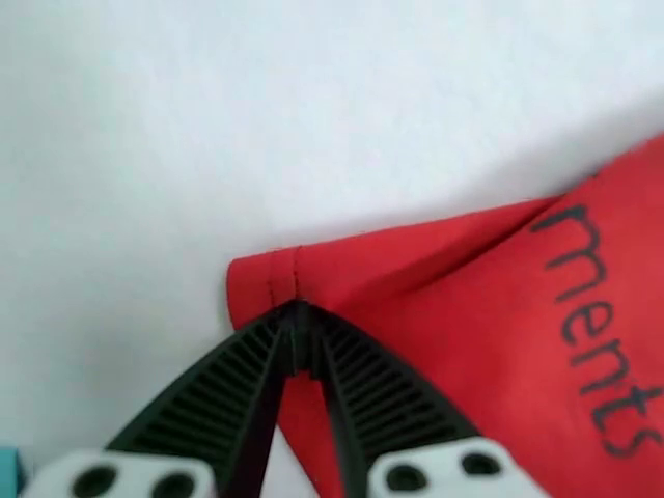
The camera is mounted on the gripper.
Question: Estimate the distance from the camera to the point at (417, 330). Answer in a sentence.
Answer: I'd say 5.3 in.

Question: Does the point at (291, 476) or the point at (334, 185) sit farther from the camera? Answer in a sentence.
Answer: The point at (291, 476) is more distant.

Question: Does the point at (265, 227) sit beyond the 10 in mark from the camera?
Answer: no

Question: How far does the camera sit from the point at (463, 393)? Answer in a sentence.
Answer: It's 5.4 in away.

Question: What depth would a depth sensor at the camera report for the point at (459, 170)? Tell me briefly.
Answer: Estimated at 4.7 in.

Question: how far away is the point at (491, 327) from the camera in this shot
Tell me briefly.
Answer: 5.2 in from the camera.

